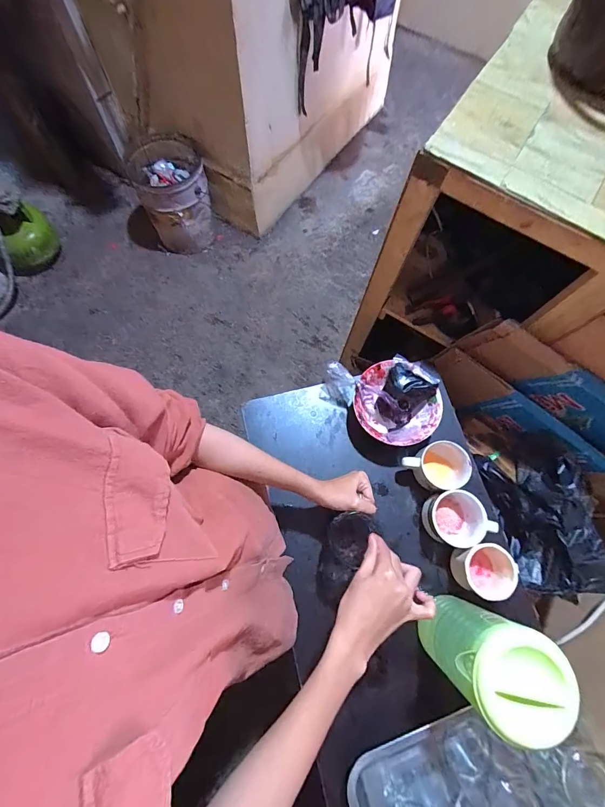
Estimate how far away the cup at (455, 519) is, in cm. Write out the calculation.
Edges: (422, 524), (498, 524)
True span ≈ 12.6 cm
Span in pixels = 498 − 422 = 76 px
Focal length ≈ 350 px
Depth = focal length × true span / span in pixels = 350 × 12.6 / 76 = 58.0 cm
